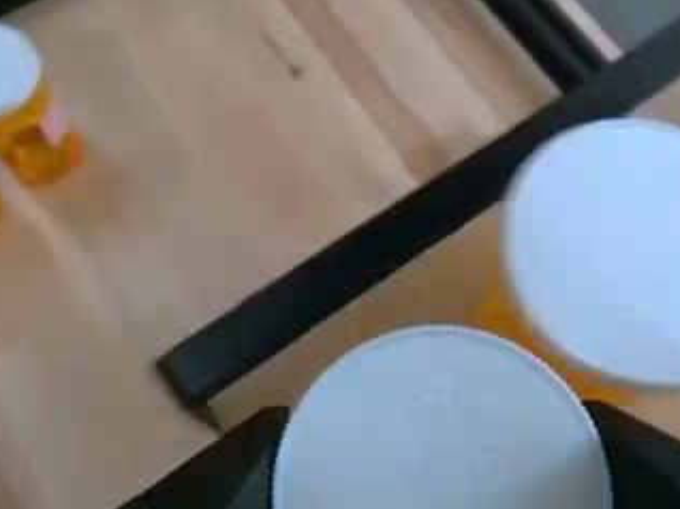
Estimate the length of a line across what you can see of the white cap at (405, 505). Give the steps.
Physical span ~ 4.3 cm
Endpoints: (274, 505), (610, 505)
Span in pixels = 610 - 274 = 336 px
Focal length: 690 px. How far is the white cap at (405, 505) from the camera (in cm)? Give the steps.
Distance from the camera = focal length * physical span / span in pixels = 690 * 4.3 / 336 = 8.8 cm
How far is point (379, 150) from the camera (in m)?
0.348
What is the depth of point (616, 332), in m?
0.098
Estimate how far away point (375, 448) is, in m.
0.088
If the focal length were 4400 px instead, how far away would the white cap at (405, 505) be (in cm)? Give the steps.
Distance from the camera = focal length * physical span / span in pixels = 4400 * 4.3 / 336 = 56.3 cm
